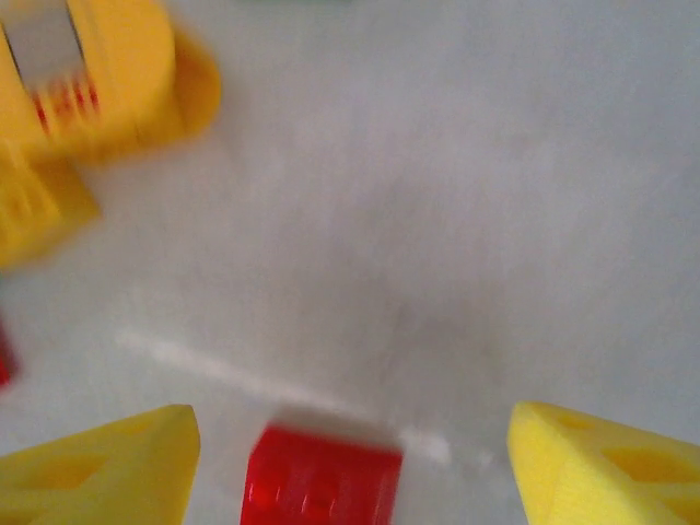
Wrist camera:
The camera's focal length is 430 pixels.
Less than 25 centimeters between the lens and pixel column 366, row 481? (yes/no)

yes

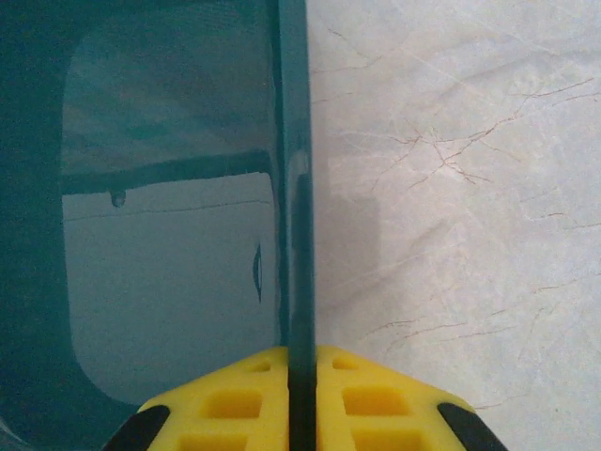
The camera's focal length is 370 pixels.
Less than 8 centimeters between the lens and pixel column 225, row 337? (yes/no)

no

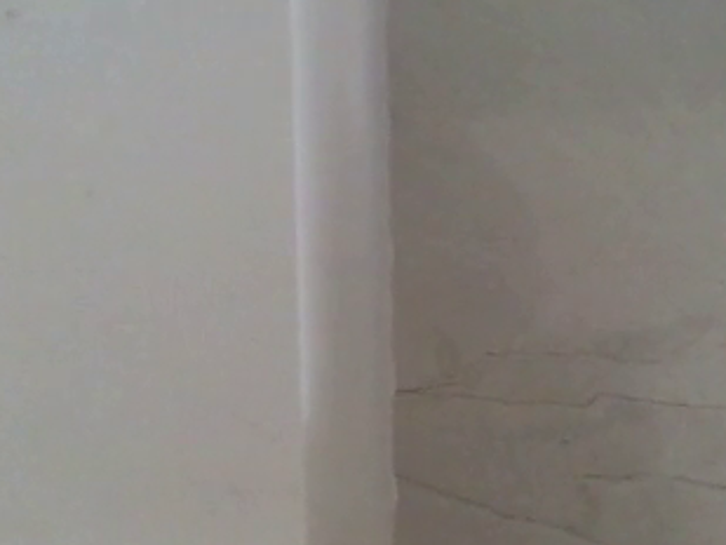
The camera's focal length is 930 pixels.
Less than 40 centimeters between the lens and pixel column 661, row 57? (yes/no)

yes

